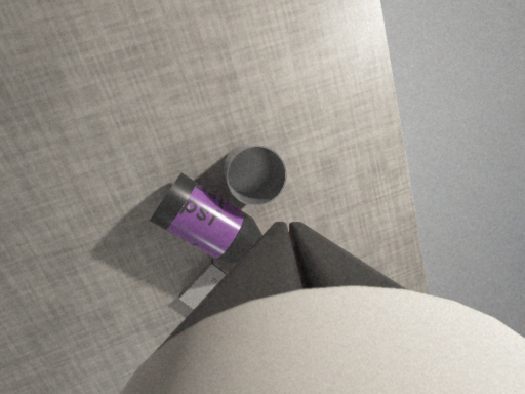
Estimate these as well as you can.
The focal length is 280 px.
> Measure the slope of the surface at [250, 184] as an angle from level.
Approximately 0 deg.
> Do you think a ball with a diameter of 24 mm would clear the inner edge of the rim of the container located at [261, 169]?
Yes.
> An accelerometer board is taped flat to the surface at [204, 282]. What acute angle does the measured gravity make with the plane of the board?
Approximately 89 deg.
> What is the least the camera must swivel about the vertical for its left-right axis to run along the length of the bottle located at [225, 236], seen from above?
Approximately 35 deg.
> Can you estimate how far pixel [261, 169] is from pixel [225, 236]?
Approximately 75 mm.
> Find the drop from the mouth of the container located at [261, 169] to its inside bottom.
Approximately 44 mm.
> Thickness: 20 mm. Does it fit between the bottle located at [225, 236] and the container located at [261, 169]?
No.
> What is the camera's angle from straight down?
Approximately 16 deg.
